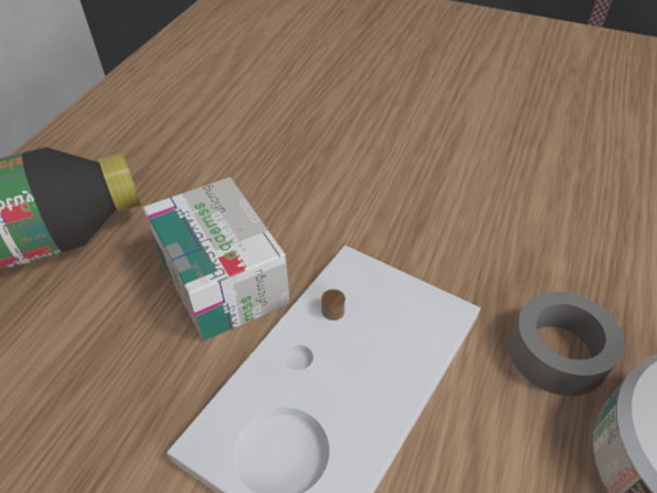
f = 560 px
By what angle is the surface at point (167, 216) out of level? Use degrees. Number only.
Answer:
0
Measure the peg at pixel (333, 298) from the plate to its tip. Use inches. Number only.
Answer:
0.4
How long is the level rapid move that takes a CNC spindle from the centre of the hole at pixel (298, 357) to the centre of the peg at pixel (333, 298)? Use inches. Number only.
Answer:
1.2
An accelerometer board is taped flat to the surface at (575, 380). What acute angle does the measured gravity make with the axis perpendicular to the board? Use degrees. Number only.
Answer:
89
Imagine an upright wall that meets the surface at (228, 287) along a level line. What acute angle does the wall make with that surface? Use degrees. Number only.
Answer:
0
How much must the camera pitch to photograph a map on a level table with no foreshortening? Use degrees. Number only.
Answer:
44
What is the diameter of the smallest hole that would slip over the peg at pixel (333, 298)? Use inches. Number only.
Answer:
0.5
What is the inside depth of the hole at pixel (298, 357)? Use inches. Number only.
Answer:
0.2
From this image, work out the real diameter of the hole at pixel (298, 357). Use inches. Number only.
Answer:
0.5
